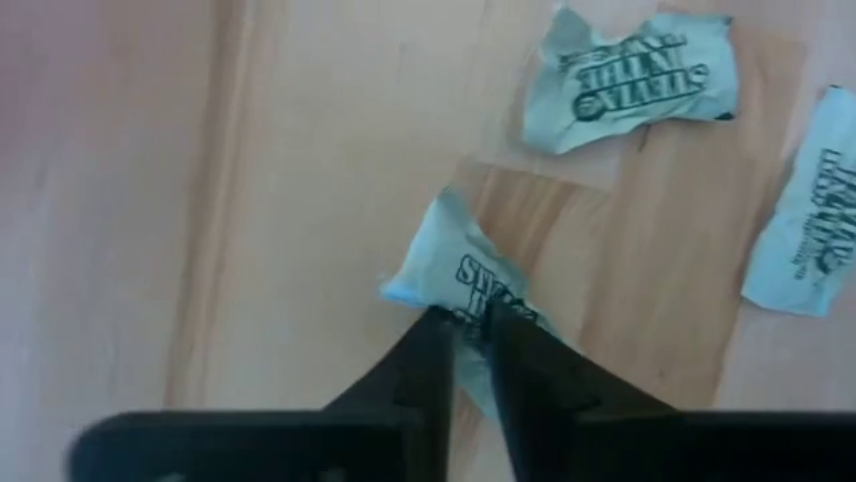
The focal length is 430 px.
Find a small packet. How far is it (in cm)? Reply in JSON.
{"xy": [610, 86], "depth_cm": 10.2}
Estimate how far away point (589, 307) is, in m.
0.110
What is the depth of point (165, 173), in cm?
9.7
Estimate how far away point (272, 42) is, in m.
0.096
